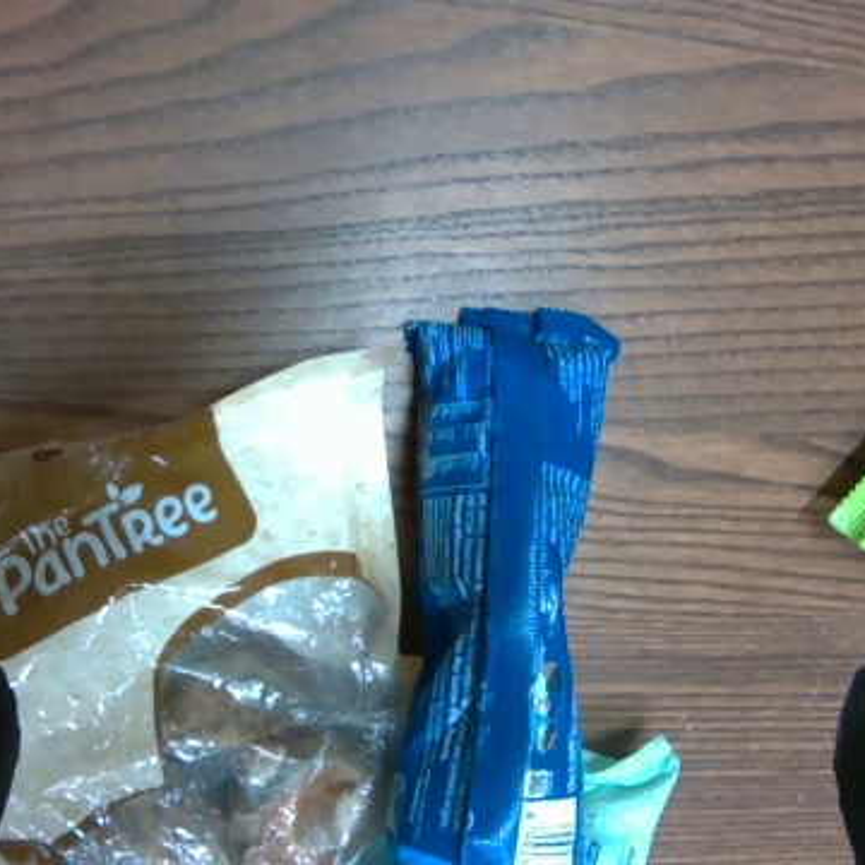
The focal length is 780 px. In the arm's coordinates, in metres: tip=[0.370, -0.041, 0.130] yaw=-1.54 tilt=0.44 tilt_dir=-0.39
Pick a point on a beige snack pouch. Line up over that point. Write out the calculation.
Beige snack pouch: at (154, 565)
Where the gripper would land: (332, 542)
Gap right in the image ≈ -0.043 m
Gap up in the image ≈ -0.004 m
Image right, in the arm's axes = (cos(yaw), sin(yaw)) = (cos(-1.54), sin(-1.54)) = (0.031, -1.000)
Image up, in the arm's axes = (-sin(yaw), cos(yaw)) = (1.000, 0.031)
Move = gap right * image right + gap up * image up = -0.043 * (0.031, -1.000) + (-0.004) * (1.000, 0.031) = (-0.005, 0.043) m
Target = tip + move = (0.370, -0.041) + (-0.005, 0.043) = (0.365, 0.002) m
Distance to move = sqrt((-0.005)^2 + 0.043^2) = 0.043 m
Lined up before the move (within 0.02 m)? 0.043 >= 0.02, so no
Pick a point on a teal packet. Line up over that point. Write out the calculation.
Teal packet: at (630, 784)
Where the gripper would land: (332, 542)
Gap right in the image ≈ 0.092 m
Gap up in the image ≈ -0.080 m
Image right, in the arm's axes = (cos(yaw), sin(yaw)) = (cos(-1.54), sin(-1.54)) = (0.031, -1.000)
Image up, in the arm's axes = (-sin(yaw), cos(yaw)) = (1.000, 0.031)
Move = gap right * image right + gap up * image up = 0.092 * (0.031, -1.000) + (-0.080) * (1.000, 0.031) = (-0.077, -0.094) m
Target = tip + move = (0.370, -0.041) + (-0.077, -0.094) = (0.293, -0.135) m
Distance to move = sqrt((-0.077)^2 + (-0.094)^2) = 0.122 m
Lined up before the move (within 0.02 m)? 0.122 >= 0.02, so no
